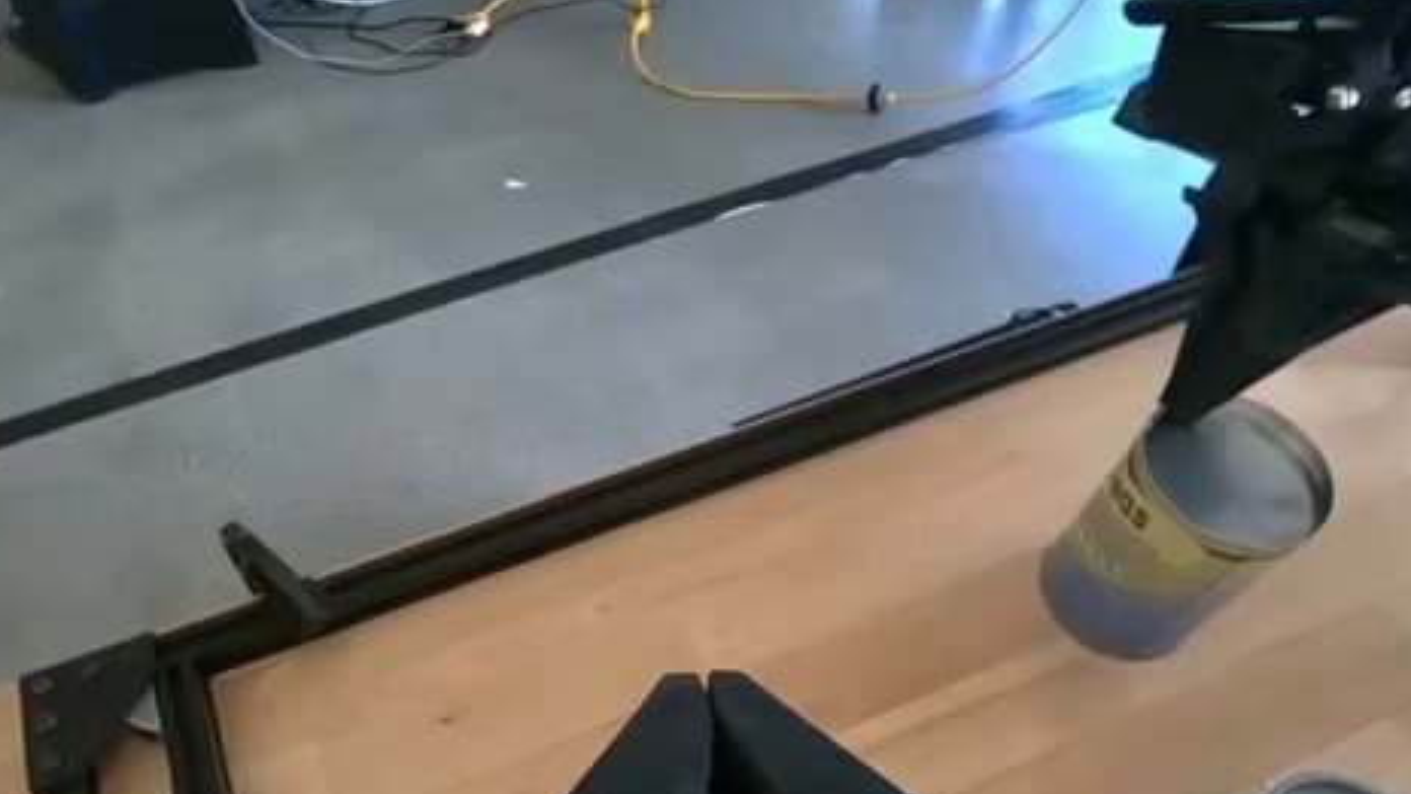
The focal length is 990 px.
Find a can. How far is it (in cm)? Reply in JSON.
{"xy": [1211, 503], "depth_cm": 35.1}
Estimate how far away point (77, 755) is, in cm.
42.4
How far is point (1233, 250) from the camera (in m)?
0.344
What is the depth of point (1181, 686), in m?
0.451
